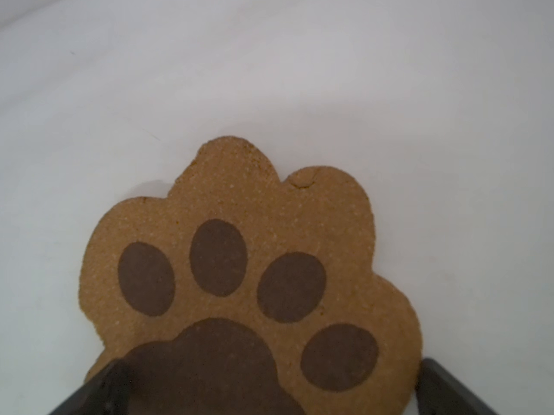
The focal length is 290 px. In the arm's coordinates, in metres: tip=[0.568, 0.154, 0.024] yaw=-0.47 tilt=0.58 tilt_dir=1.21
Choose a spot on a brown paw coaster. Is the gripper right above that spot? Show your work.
Brown paw coaster: at (250, 301)
Going straight down, the gripper lands at: (265, 375)
Error right in the picture ≈ -0.005 m
Error up in the picture ≈ 0.022 m
Picture right, in the arm's axes = (cos(yaw), sin(yaw)) = (cos(-0.47), sin(-0.47)) = (0.892, -0.453)
Picture up, in the arm's axes = (-sin(yaw), cos(yaw)) = (0.453, 0.892)
Move = error right × picture right + error up × picture up = -0.005 × (0.892, -0.453) + 0.022 × (0.453, 0.892) = (0.006, 0.022) m
Goal = tip + move = (0.568, 0.154) + (0.006, 0.022) = (0.574, 0.176) m
Length of the move = √(0.006² + 0.022²) = 0.023 m
Lined up (within 0.02 m)? 0.023 ≥ 0.02, so no
